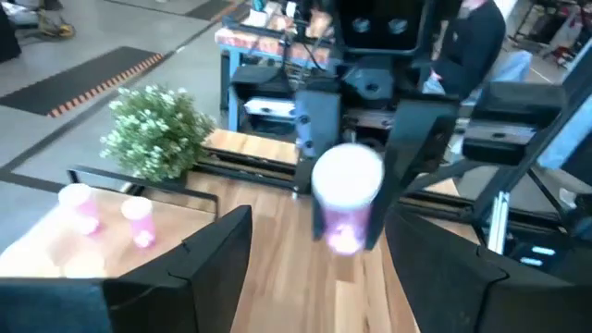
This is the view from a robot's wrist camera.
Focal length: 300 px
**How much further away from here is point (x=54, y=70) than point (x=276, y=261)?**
78 inches

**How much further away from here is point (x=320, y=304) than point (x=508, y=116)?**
12 inches

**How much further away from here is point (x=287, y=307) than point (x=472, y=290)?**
16 inches

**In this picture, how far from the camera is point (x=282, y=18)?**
64 inches

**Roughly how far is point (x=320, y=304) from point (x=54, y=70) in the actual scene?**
122 inches

